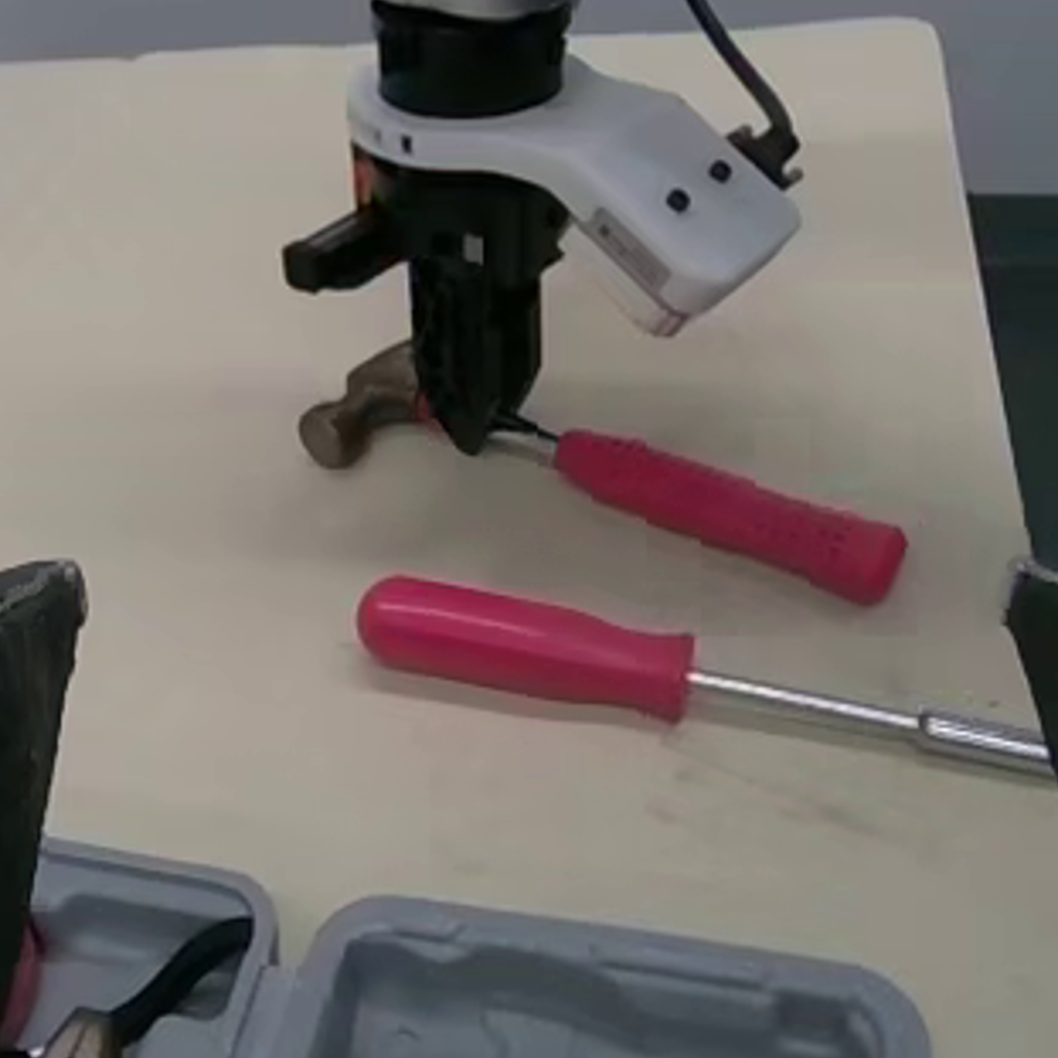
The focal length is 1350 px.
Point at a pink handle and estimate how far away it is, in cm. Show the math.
Location: (831, 549)
Edges: (557, 457), (896, 570)
Span in pixels = sqrt((896 - 557)**2 + (570 - 457)**2) = 357 px
Real span ~ 9.7 cm
Depth = focal length * real span / span in pixels = 1350 * 9.7 / 357 = 36.7 cm
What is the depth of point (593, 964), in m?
0.260
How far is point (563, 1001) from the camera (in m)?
0.262
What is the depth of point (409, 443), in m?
0.413
